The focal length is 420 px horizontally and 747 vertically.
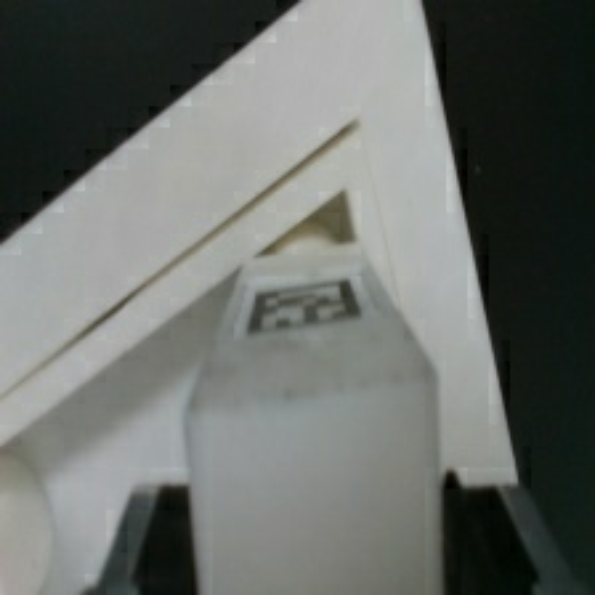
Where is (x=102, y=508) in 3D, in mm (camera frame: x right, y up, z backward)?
(-71, -43, -149)

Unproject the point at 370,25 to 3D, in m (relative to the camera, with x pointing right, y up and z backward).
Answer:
(0.017, 0.038, -0.106)

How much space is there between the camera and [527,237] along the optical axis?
0.14 m

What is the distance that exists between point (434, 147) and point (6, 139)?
13.3 centimetres

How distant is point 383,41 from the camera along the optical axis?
0.11m

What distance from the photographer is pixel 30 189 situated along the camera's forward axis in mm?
137

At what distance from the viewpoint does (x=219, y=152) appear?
0.358ft

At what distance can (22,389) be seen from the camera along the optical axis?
0.382 feet

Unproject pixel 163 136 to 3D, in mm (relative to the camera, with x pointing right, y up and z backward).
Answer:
(-36, 23, -108)

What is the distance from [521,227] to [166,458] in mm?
129

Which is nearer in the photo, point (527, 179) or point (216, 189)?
point (216, 189)

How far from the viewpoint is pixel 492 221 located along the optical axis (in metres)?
0.14

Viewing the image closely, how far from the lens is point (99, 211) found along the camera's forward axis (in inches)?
4.36

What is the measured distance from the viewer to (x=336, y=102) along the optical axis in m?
0.11

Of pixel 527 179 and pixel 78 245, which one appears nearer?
pixel 78 245

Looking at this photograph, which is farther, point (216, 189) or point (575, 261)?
point (575, 261)

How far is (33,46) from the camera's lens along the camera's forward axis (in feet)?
0.43

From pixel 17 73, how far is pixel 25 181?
0.02 metres

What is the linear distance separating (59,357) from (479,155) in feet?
0.43

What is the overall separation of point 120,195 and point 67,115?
4.1 centimetres
